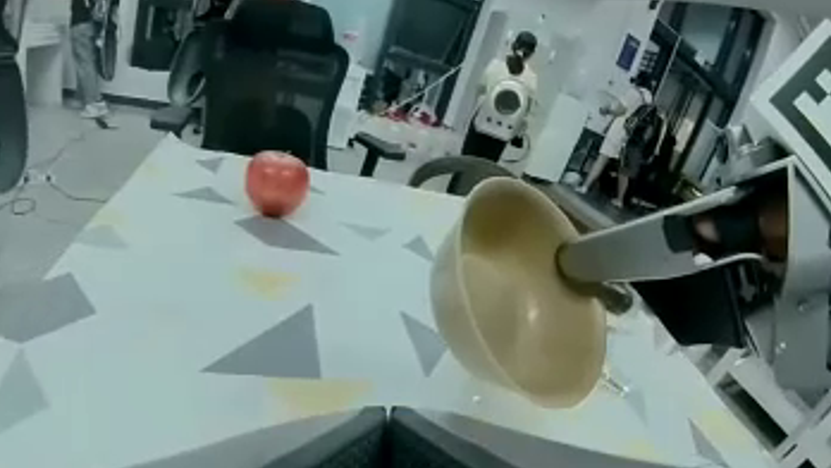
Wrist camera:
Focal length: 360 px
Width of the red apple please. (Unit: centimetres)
I'd say 7.4 cm.
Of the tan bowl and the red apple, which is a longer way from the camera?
The red apple, by depth.
